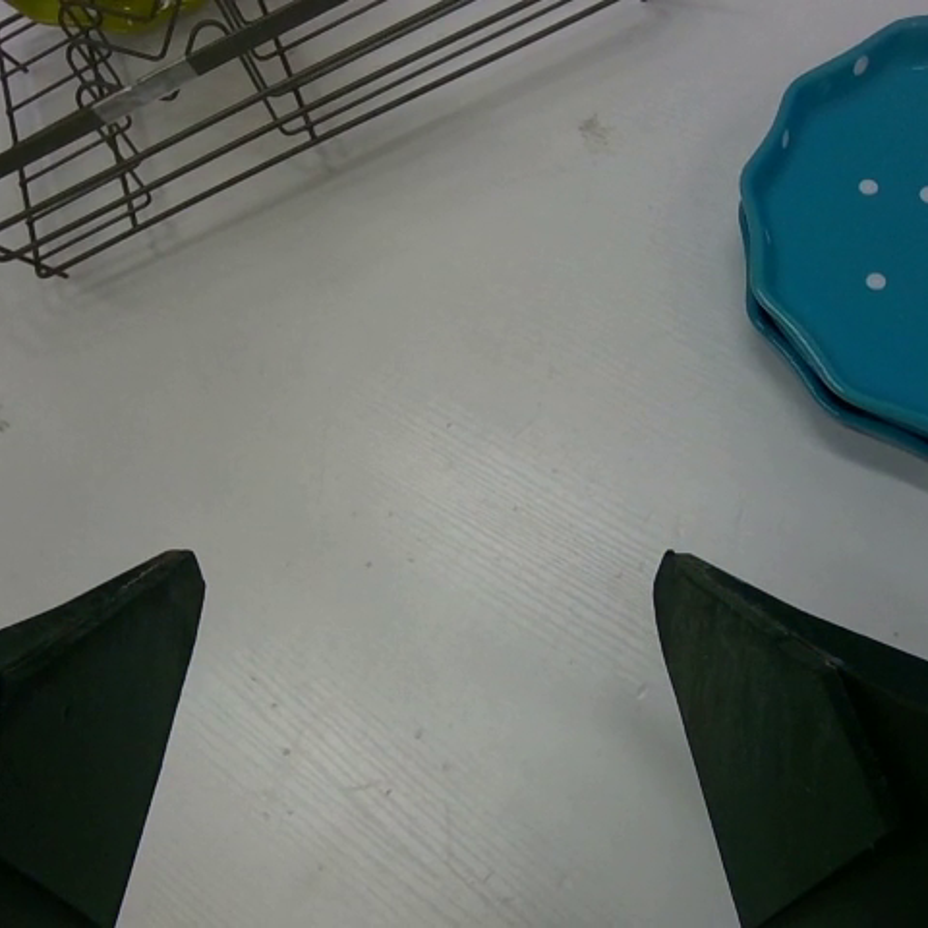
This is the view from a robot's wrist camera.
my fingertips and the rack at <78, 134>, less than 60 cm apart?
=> Yes
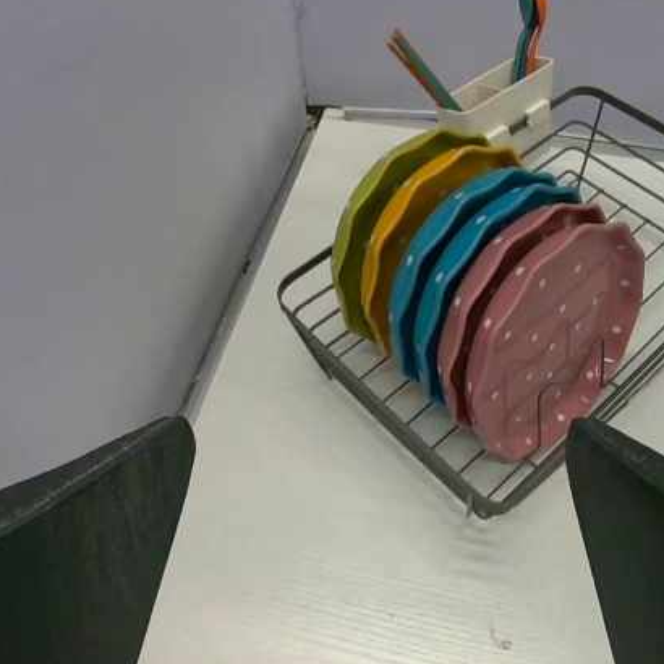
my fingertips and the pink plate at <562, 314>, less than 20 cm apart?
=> No
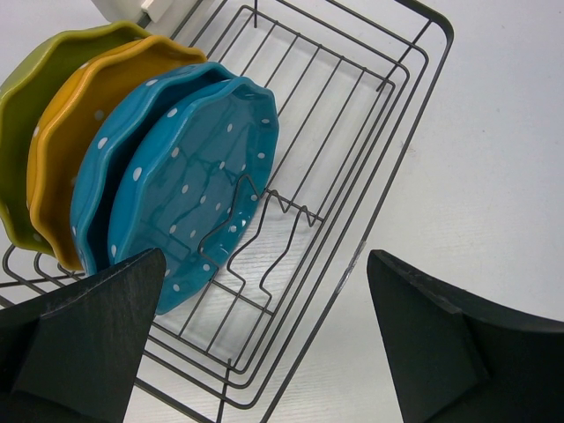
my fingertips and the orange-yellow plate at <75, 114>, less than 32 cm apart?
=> Yes
